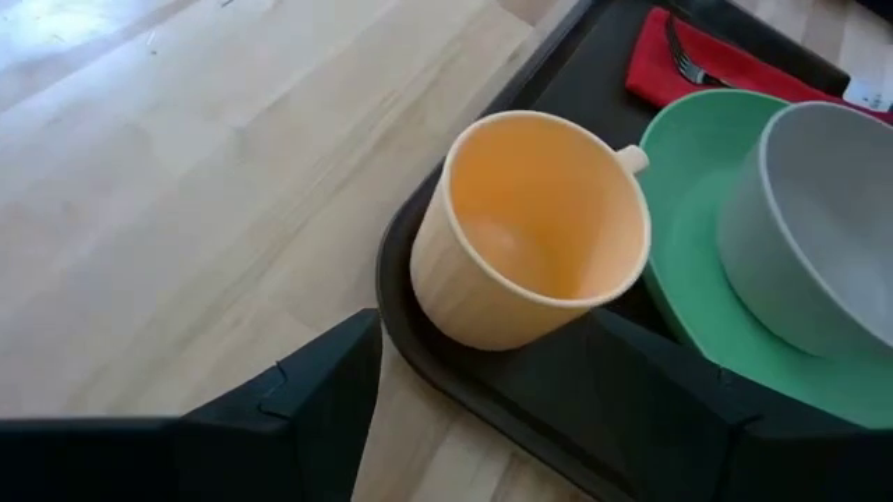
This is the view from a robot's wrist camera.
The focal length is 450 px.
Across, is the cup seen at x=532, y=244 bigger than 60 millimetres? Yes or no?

yes

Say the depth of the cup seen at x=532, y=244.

Around 246 millimetres.

